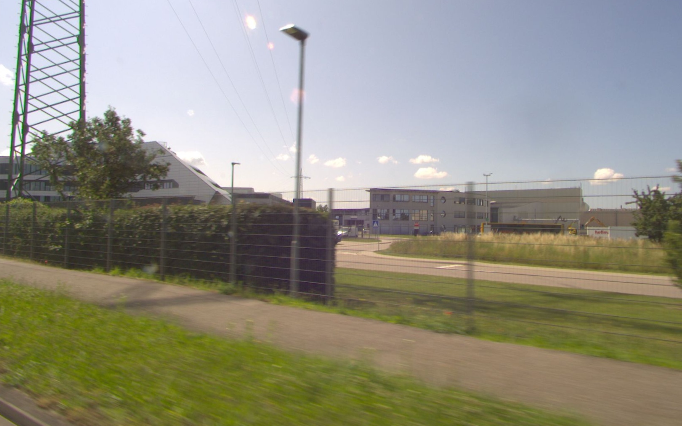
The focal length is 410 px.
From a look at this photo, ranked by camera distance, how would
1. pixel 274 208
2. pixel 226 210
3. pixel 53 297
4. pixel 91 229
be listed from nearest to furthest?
pixel 53 297, pixel 274 208, pixel 226 210, pixel 91 229

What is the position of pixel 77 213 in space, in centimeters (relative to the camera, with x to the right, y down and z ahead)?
(-799, 2, 1288)

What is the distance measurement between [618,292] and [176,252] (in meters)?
15.2

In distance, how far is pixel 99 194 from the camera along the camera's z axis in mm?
13711

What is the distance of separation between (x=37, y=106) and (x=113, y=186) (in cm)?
1888

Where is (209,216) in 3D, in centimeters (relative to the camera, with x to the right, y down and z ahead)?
(-313, 9, 999)

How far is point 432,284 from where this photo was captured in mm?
15242

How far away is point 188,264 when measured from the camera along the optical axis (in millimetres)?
10481

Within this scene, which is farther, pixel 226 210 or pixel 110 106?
pixel 110 106

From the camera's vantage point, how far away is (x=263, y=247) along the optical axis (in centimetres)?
908

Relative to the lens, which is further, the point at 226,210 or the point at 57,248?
the point at 57,248

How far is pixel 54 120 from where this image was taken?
29438 millimetres

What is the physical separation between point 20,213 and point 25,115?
1416cm

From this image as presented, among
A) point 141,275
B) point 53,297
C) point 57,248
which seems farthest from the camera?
point 57,248

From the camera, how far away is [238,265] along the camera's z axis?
9.33 m

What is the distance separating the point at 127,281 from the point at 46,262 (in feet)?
20.7

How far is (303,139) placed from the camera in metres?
8.07

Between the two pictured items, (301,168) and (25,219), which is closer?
(301,168)

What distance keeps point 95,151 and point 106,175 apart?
237 cm

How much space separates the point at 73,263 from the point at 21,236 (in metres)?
3.63

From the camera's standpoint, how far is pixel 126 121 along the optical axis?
16.2 m

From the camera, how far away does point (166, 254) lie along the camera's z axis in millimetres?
10537

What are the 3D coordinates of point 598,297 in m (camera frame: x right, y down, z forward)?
(8.16, 2.58, 12.78)
